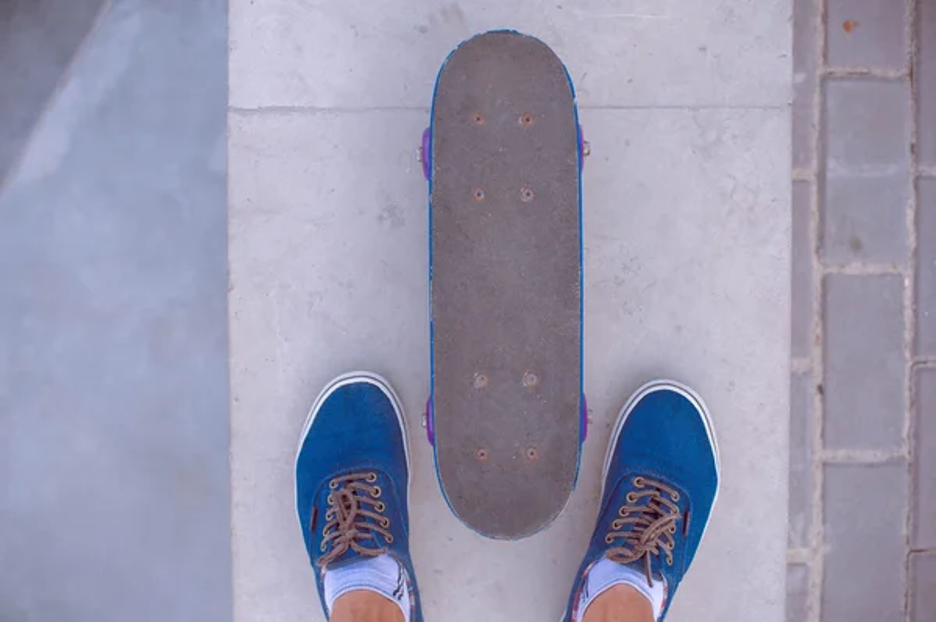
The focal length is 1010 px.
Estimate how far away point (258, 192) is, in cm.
101.4
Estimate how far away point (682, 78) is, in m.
1.008
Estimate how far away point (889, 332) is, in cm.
105.8
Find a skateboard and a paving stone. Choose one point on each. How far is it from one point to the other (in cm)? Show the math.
Skateboard: pixel (503, 284), depth: about 91.1 cm
Paving stone: pixel (865, 170), depth: about 104.2 cm
Difference across the image: about 39.6 cm
Depth difference = 104.2 - 91.1 = 13.1 cm
Distance = sqrt(difference across the image^2 + depth difference^2) = sqrt(39.6^2 + 13.1^2) = 41.7 cm
